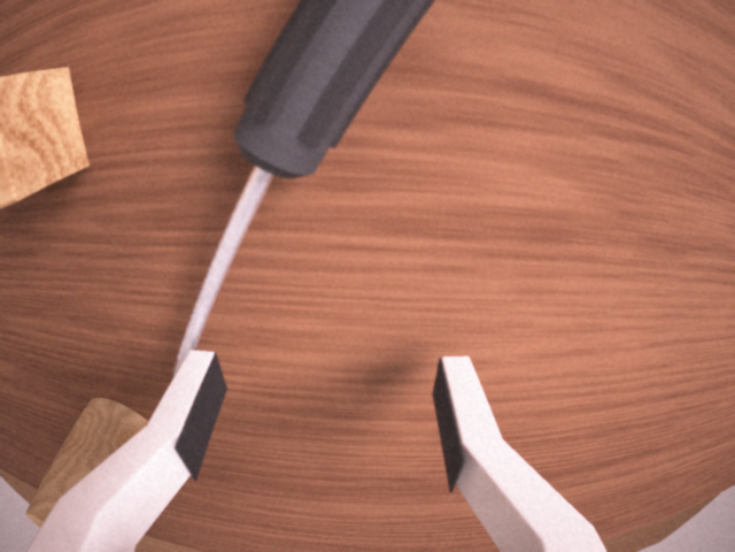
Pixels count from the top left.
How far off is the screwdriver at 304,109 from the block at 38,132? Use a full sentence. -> A straight line from the block at 38,132 to the screwdriver at 304,109 would be 3.0 inches long.
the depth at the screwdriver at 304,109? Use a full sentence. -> The range from the camera to the screwdriver at 304,109 is 2.5 inches.
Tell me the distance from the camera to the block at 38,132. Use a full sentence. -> Looking through the camera, the block at 38,132 is about 2.5 inches away.
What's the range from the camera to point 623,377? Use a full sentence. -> Looking through the camera, point 623,377 is about 5.1 inches away.
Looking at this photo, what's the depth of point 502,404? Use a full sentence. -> Point 502,404 sits 5.3 inches from the camera.
